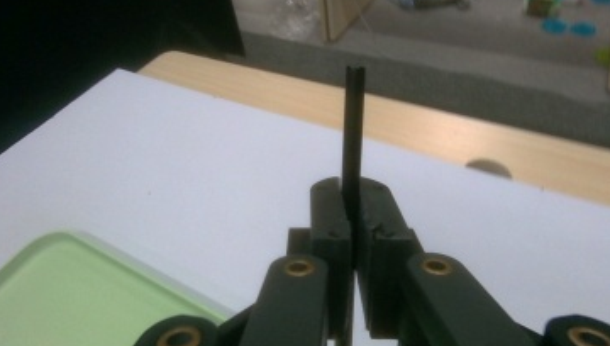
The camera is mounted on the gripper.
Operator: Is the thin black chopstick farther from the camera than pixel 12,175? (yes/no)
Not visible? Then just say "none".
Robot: no
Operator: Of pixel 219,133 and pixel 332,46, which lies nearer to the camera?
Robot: pixel 219,133
